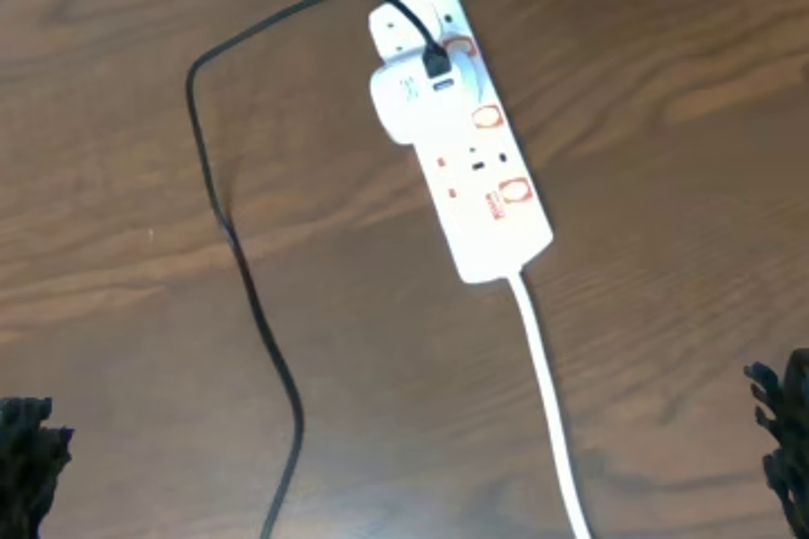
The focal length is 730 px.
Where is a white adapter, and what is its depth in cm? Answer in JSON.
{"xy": [441, 113], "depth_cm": 46.5}
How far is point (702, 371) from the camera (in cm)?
45.3
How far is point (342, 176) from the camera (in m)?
0.518
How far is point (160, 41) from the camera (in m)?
0.566
